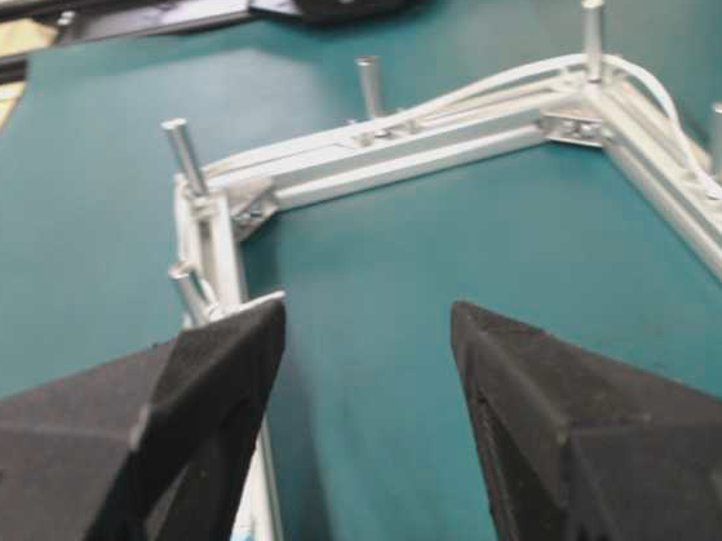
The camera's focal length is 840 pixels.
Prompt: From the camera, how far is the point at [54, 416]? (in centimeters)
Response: That's 8.5 centimeters.

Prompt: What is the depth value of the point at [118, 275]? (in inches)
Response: Roughly 19.9 inches from the viewpoint.

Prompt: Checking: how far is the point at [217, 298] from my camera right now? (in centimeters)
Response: About 42.8 centimeters.

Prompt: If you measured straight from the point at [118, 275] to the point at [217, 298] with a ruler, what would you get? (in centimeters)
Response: Straight line: 10.8 centimeters.

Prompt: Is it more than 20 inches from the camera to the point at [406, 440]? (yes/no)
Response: no

